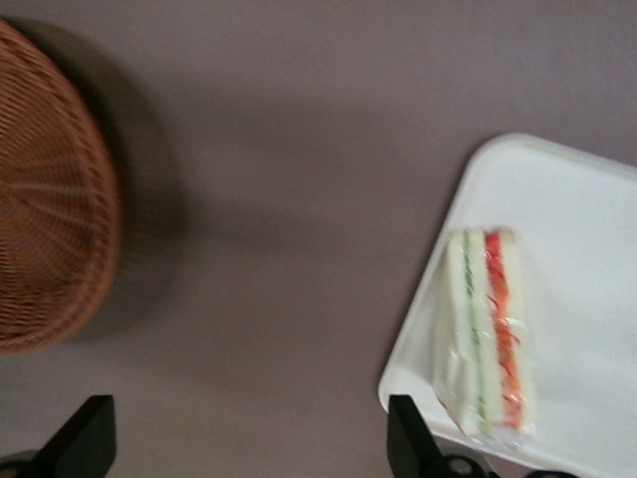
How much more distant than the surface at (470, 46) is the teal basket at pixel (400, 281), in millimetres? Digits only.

No teal basket in this image

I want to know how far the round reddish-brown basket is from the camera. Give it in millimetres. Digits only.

398

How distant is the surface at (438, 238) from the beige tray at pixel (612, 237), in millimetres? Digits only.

123

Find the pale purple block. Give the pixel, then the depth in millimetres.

Pale purple block not found

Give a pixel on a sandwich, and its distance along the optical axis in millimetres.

(485, 334), 372 millimeters

